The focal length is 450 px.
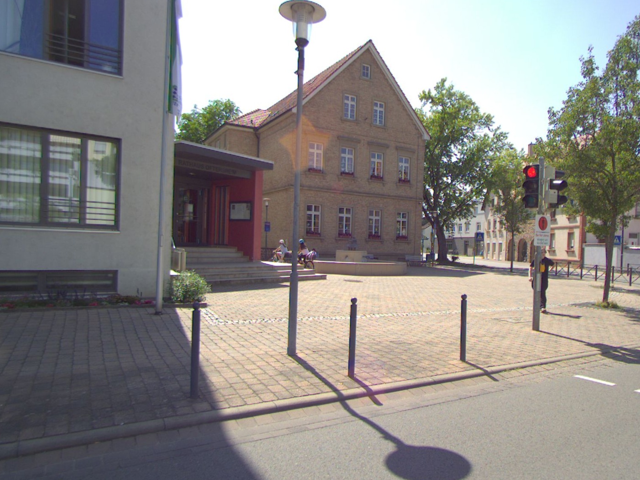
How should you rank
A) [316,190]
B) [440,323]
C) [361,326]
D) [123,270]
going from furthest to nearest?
[316,190]
[123,270]
[440,323]
[361,326]

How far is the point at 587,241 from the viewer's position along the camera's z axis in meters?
39.9

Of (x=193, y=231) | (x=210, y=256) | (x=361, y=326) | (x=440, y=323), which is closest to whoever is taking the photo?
(x=361, y=326)

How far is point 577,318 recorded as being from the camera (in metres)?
9.75

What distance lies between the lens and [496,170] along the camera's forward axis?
121 feet

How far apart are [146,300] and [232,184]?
9801mm

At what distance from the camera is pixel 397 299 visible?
11.8 meters

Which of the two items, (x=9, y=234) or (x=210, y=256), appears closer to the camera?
(x=9, y=234)

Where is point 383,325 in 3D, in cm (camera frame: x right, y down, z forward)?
(118, 151, 818)

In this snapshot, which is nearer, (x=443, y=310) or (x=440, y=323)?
(x=440, y=323)

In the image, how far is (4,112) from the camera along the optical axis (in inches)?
366

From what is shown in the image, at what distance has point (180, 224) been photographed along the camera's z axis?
21350 millimetres

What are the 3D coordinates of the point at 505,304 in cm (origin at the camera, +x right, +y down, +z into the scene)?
(503, 167, 1177)

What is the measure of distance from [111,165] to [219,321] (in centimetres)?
481

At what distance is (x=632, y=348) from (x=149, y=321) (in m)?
8.00

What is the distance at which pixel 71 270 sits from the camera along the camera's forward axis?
1002 cm

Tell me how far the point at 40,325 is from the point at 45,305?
1.37 metres

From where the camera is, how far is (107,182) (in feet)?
34.7

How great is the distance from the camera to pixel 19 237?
9404 millimetres

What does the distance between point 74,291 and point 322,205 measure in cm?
2217

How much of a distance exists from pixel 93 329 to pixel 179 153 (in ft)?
31.7

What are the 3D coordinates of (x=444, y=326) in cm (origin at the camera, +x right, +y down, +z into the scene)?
(233, 157, 824)

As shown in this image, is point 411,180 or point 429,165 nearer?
point 411,180
